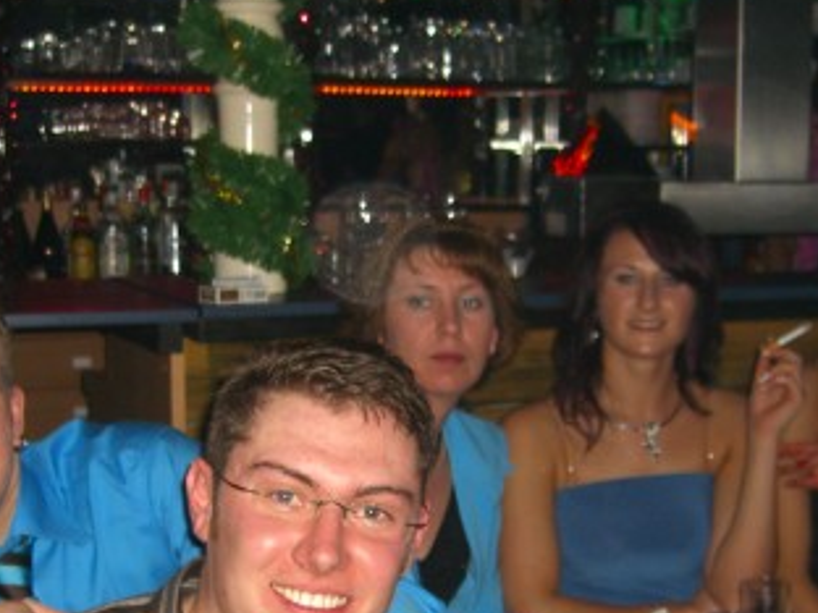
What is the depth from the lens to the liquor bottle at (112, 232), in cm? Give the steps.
Edge pixels: (111, 194), (112, 279)
Real size parallel to the image plane ≈ 25.5 cm
Size in the image = √((112 − 111)² + (279 − 194)²) = 85 px
Focal length ≈ 1730 px
Depth = focal length × real size / size in the image = 1730 × 25.5 / 85 = 519.0 cm
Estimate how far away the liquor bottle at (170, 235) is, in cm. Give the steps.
Edge pixels: (165, 181), (173, 277)
Real size parallel to the image plane ≈ 28.2 cm
Size in the image = √((173 − 165)² + (277 − 181)²) = 96 px
Depth = focal length × real size / size in the image = 1730 × 28.2 / 96 = 508.2 cm
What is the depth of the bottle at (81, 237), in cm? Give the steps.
Edge pixels: (80, 201), (83, 281)
Real size parallel to the image plane ≈ 24.1 cm
Size in the image = √((83 − 80)² + (281 − 201)²) = 80 px
Depth = focal length × real size / size in the image = 1730 × 24.1 / 80 = 521.2 cm
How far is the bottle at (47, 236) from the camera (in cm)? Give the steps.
Edge pixels: (49, 204), (49, 279)
Real size parallel to the image plane ≈ 22.4 cm
Size in the image = 279 − 204 = 75 px
Depth = focal length × real size / size in the image = 1730 × 22.4 / 75 = 516.7 cm
